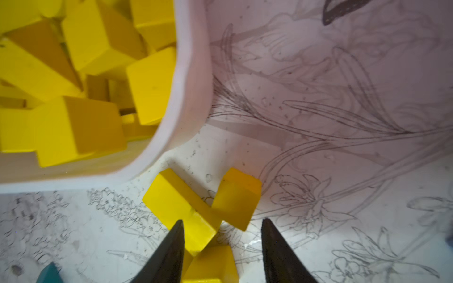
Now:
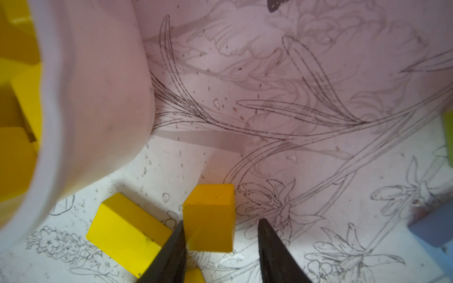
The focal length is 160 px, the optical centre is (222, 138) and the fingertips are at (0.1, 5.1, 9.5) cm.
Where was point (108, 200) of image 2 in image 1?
[163, 172]
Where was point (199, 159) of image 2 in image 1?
[242, 148]
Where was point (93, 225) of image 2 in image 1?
[148, 191]
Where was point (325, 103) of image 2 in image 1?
[368, 110]
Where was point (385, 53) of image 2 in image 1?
[437, 68]
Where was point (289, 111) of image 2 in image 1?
[332, 115]
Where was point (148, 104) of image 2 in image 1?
[209, 95]
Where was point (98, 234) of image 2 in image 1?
[153, 199]
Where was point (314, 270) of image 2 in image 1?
[341, 266]
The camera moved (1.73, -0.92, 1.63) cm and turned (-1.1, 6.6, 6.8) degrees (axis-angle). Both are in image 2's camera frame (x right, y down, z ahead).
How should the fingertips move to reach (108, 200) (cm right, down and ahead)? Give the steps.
Match in image 1: (163, 172)
Lens distortion: small
Without the rotation = (163, 172) rotated by (1.1, -6.6, -6.8) degrees = (146, 179)
Disparity in x = 146 - 108 = 38 px
Pixels from centre = 146 - 222 = -76 px
Depth = (focal length * move right - pixels from centre * move ahead) / disparity = (160 * 1.73 - (-76) * 1.63) / 38 = (276.8 - (-123.88)) / 38 = 400.68 / 38 = 10.5 cm
Right of the camera ~ -7.4 cm
Down from the camera ~ 3.8 cm
From the fingertips = (right, down, depth) - fingertips = (-7.4, 3.8, 10.5) - (0.1, 5.1, 9.5) = (-7.5, -1.3, 1.0) cm
Between the fingers? no
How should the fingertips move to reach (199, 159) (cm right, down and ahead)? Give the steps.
Match in image 1: (242, 148)
Lens distortion: small
Without the rotation = (242, 148) rotated by (1.1, -6.6, -6.8) degrees = (224, 144)
Disparity in x = 224 - 199 = 25 px
Pixels from centre = 224 - 222 = 2 px
Depth = (focal length * move right - pixels from centre * move ahead) / disparity = (160 * 1.73 - 2 * 1.63) / 25 = (276.8 - 3.26) / 25 = 273.54 / 25 = 10.9 cm
Right of the camera = (x - centre x) * depth / focal length = (199 - 222) * 10.9 / 160 = -1.6 cm
Down from the camera = (y - centre y) * depth / focal length = (159 - 138) * 10.9 / 160 = 1.4 cm
From the fingertips = (right, down, depth) - fingertips = (-1.6, 1.4, 10.9) - (0.1, 5.1, 9.5) = (-1.7, -3.7, 1.4) cm
Between the fingers? no
